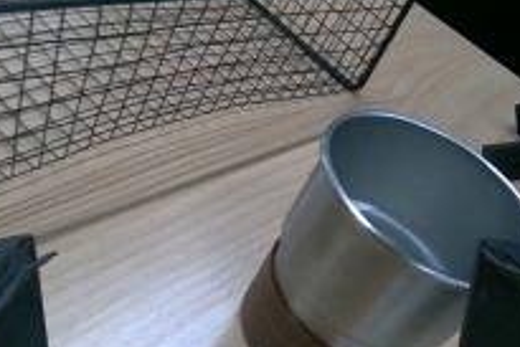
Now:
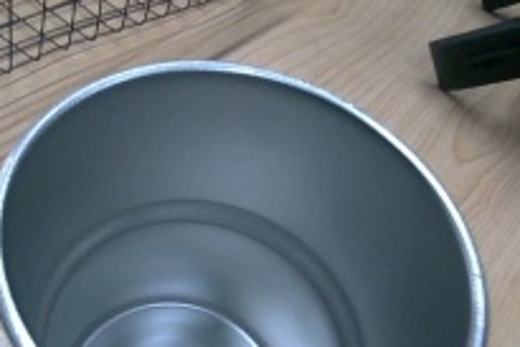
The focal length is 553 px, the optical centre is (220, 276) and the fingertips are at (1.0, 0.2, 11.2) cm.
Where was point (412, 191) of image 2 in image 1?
[502, 201]
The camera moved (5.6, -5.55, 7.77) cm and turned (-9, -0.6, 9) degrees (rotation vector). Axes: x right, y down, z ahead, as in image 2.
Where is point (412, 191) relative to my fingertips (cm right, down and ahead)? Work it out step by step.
Match in image 1: (502, 201)
Lens distortion: small
Corrected for the turn = (502, 201) rotated by (9, 0.6, -9) degrees = (498, 63)
Disparity in y = 63 − 191 = -128 px
Pixels from centre = 63 − 276 = -213 px
Depth = (focal length × move down − pixels from centre × move ahead) / disparity = (553 × (-5.55) − (-213) × 7.77) / (-128) = (-3069.15 − (-1655.01)) / (-128) = -1414.14 / (-128) = 11.0 cm
Right of the camera = (x − centre x) × depth / focal length = (412 − 220) × 11.0 / 553 = 3.8 cm
Down from the camera = (y − centre y) × depth / focal length = (191 − 276) × 11.0 / 553 = -1.7 cm
Offset = (right, down, depth) − fingertips = (3.8, -1.7, 11.0) − (1.0, 0.2, 11.2) = (2.8, -1.9, -0.2) cm
Between the fingers? no
